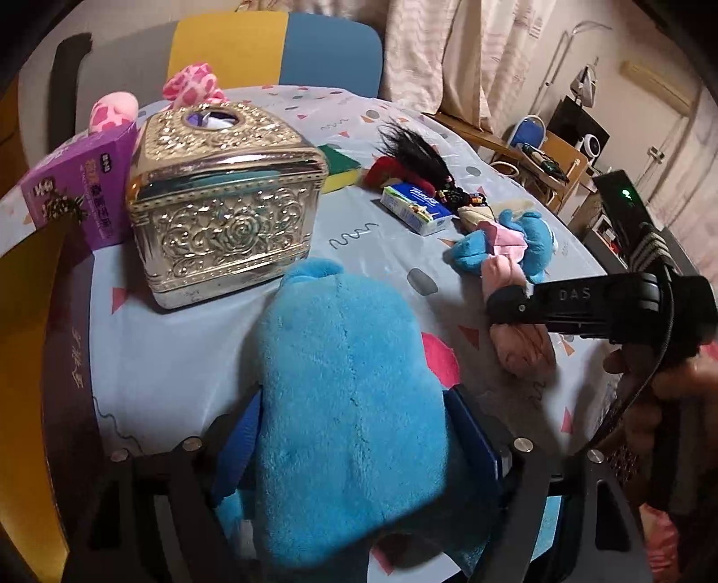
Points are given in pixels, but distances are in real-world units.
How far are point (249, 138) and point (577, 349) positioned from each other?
364 millimetres

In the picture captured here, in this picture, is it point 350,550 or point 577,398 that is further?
point 577,398

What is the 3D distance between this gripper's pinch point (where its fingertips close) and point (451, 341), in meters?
0.106

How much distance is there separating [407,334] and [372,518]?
0.251 feet

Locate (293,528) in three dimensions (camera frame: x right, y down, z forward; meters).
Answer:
(-0.021, 0.073, 0.070)

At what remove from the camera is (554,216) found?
21.46 inches

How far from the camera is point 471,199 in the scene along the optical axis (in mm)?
337

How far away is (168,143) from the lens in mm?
105

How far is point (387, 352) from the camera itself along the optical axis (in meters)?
0.109

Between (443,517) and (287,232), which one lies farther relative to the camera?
(287,232)

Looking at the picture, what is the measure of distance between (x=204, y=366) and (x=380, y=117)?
590 mm

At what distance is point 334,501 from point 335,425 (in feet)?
0.089

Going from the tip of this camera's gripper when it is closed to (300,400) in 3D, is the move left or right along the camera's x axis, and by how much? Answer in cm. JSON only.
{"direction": "left", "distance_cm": 2.0}

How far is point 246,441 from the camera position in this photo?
82 millimetres

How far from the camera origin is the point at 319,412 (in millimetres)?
93

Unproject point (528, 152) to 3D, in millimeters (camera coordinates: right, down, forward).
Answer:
(1091, -1017, 1271)

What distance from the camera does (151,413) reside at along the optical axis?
11.7 centimetres

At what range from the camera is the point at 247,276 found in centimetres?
17.6

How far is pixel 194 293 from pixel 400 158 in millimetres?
279

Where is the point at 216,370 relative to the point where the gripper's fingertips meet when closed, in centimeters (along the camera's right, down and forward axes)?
(-8.2, -0.1, 1.5)

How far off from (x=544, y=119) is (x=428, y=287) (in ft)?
7.624

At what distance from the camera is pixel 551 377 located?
0.204m

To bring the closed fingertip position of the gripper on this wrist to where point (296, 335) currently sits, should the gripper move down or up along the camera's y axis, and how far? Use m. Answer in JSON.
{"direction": "up", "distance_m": 0.025}

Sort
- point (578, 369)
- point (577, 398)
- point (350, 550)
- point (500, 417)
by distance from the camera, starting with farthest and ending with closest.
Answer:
point (578, 369) → point (577, 398) → point (500, 417) → point (350, 550)

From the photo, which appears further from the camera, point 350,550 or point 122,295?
point 122,295

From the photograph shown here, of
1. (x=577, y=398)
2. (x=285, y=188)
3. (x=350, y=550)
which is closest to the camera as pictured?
(x=350, y=550)

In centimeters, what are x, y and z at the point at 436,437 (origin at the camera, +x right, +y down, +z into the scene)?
(2.9, 4.5, 9.0)
